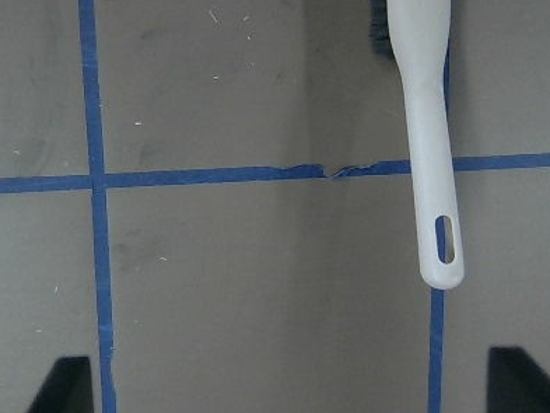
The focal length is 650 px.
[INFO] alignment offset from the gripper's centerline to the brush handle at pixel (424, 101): Right: 9.8 cm, then up: 5.2 cm.
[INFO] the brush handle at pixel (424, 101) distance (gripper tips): 26.0 cm.
